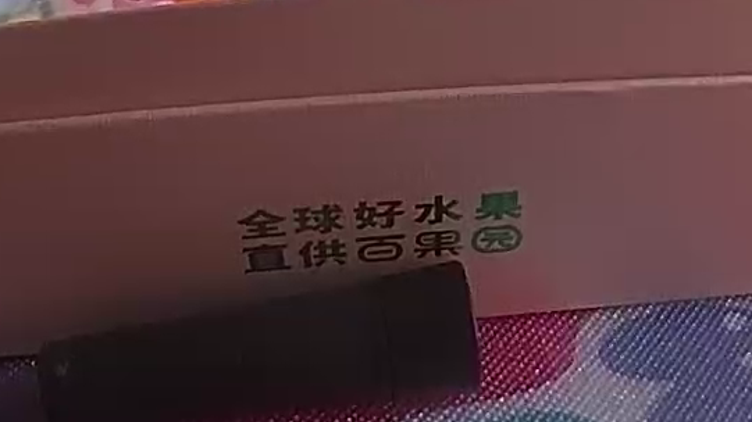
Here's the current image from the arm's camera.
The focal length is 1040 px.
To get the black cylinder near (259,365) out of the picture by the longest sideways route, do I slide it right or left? Right
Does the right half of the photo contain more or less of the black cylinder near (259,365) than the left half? Less
